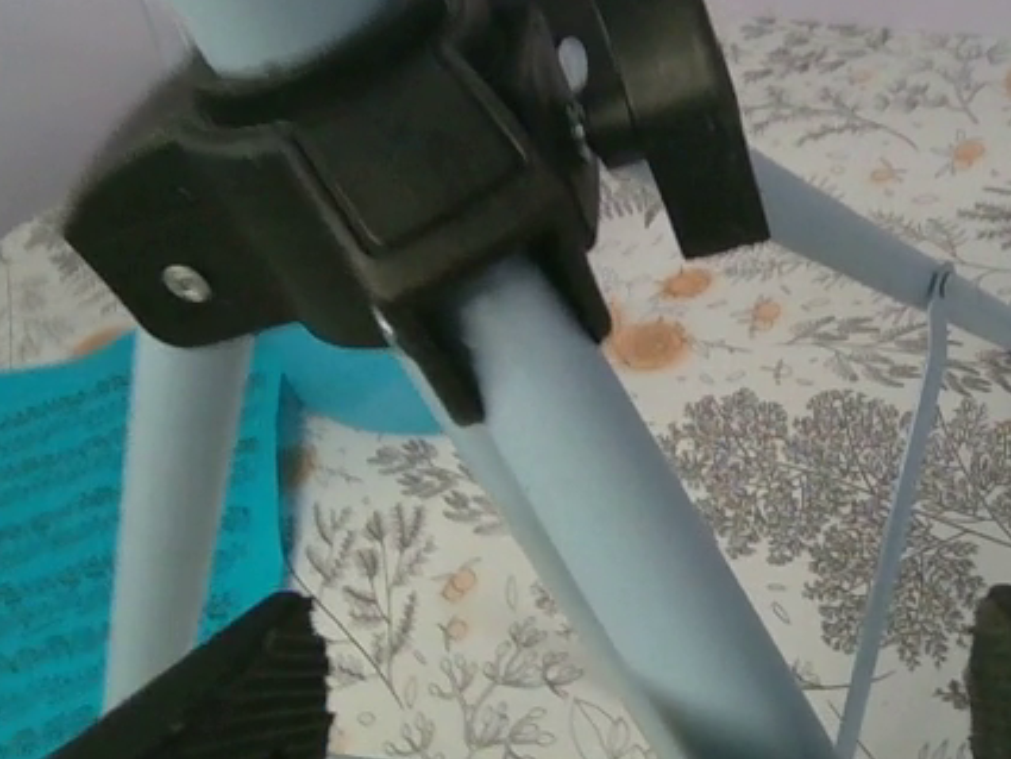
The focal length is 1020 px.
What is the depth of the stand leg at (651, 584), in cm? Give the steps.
True size ≈ 1.5 cm
Endpoints: (579, 632), (715, 543)
Size in the image = √((715 − 579)² + (632 − 543)²) = 163 px
Distance = focal length × true size / size in the image = 1020 × 1.5 / 163 = 9.4 cm
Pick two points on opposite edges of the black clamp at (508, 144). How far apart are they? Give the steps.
True size ≈ 6.8 cm
Endpoints: (158, 339), (712, 32)
Size in the image = √((712 − 158)² + (339 − 32)²) = 633 px
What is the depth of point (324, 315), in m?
0.098
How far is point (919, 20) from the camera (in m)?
0.564
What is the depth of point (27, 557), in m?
0.456
